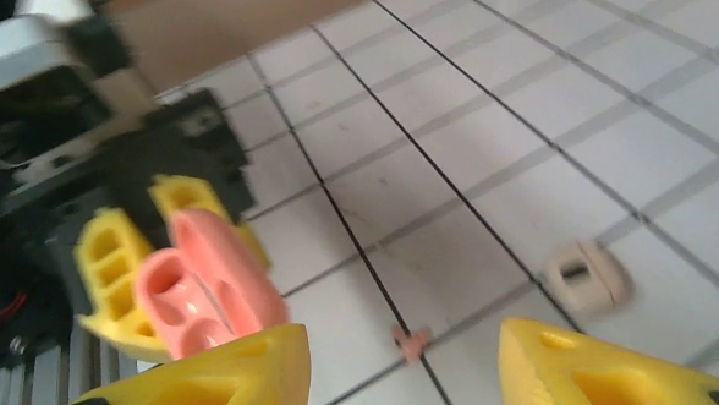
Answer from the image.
To slide the tiny pinkish earbud located at column 411, row 339 until it touches the pale beige earbud located at column 586, row 275, which way, left or right, must the tiny pinkish earbud located at column 411, row 339 be pushed as seen in the image?
A. left
B. right
Answer: B
Asked to hand over the right-hand one of the two as seen in the picture, which would you give, the tiny pinkish earbud located at column 411, row 339 or the pale beige earbud located at column 586, row 275?
A. the pale beige earbud
B. the tiny pinkish earbud
Answer: A
